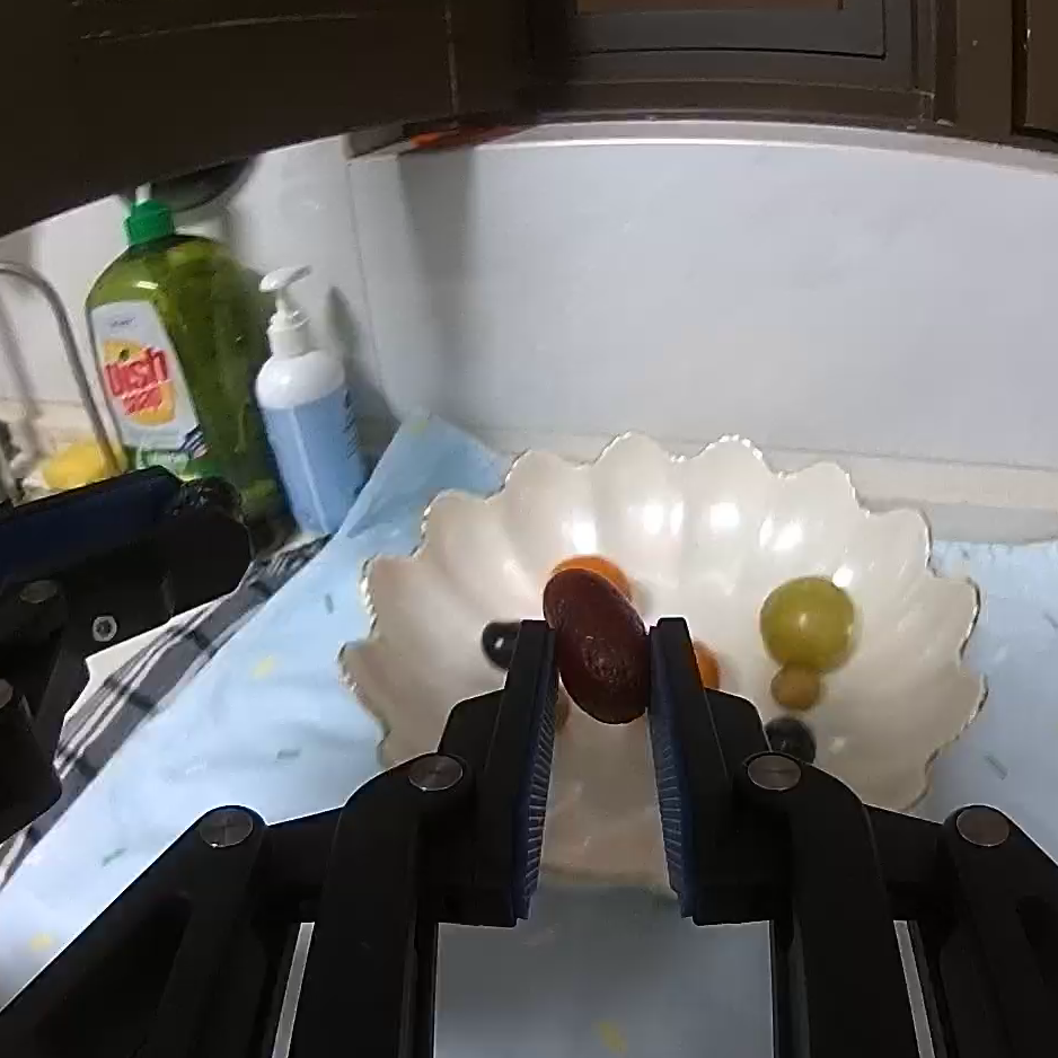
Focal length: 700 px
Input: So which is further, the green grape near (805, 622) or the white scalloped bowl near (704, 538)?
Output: white scalloped bowl
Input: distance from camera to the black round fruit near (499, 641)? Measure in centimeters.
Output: 33.6
